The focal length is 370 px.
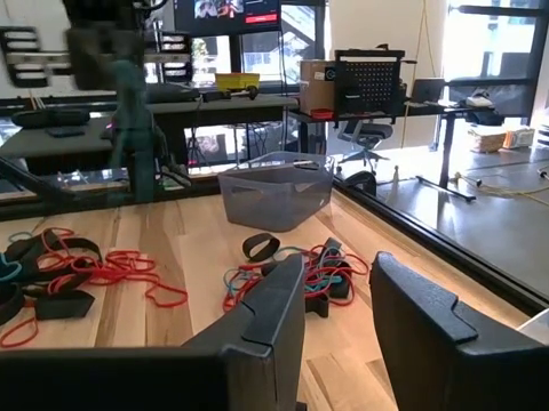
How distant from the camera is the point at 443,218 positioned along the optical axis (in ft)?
8.976

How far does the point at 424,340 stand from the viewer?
65 millimetres

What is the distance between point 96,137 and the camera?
1093 millimetres

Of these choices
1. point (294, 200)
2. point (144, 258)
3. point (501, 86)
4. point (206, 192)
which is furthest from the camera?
point (501, 86)

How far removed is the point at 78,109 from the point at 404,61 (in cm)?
197.1

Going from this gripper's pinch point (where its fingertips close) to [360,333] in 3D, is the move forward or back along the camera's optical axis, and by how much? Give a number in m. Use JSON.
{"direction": "forward", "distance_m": 0.238}

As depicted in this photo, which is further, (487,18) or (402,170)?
(487,18)

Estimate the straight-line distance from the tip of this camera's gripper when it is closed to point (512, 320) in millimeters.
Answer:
338

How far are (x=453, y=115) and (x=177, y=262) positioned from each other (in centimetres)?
312.4

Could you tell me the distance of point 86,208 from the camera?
27.81 inches

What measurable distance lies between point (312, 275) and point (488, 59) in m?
5.007

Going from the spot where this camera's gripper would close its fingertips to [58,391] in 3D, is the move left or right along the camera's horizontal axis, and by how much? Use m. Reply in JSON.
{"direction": "left", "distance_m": 0.041}

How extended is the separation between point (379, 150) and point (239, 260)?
3.467 m

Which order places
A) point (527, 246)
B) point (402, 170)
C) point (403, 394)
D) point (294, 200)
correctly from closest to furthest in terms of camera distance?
point (403, 394) < point (294, 200) < point (527, 246) < point (402, 170)

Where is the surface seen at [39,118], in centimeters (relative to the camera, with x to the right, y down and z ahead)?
(-73.9, -27.6, 123.3)

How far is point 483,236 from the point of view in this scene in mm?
2416

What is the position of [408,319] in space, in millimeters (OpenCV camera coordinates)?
(27, 23, 72)

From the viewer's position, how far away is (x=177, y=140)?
104.3cm

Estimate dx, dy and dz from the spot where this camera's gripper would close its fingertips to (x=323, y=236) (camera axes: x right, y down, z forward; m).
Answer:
(0.053, 0.028, 0.442)

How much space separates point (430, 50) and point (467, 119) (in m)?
1.066

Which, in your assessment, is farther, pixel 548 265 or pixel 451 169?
pixel 451 169

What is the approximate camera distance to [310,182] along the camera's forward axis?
2.028ft

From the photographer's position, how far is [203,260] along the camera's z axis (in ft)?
1.641

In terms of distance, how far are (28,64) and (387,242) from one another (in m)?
0.468

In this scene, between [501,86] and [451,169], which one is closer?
[451,169]

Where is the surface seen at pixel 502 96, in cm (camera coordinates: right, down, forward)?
(293.7, -140.9, 451.8)

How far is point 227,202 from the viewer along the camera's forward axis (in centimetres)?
60.6
